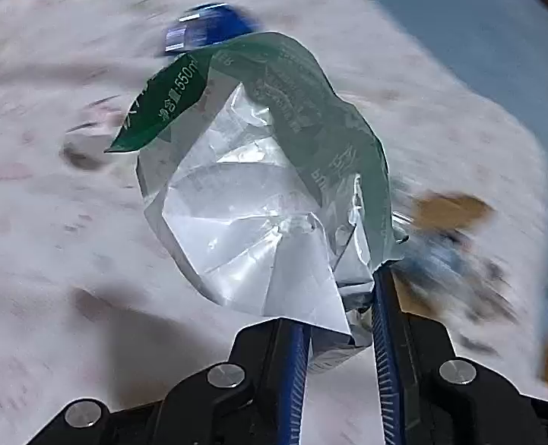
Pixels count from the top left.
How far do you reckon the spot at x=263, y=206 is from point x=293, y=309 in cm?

approximately 3.1 centimetres

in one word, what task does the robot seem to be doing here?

sorting

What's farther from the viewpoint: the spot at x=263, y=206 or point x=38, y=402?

point x=38, y=402

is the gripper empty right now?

no, it's holding a crumpled piece of packaging.

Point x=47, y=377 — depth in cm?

approximately 18.3 centimetres

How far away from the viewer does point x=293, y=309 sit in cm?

approximately 12.4 centimetres

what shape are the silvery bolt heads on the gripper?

round, like small discs

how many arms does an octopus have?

an octopus has eight arms.

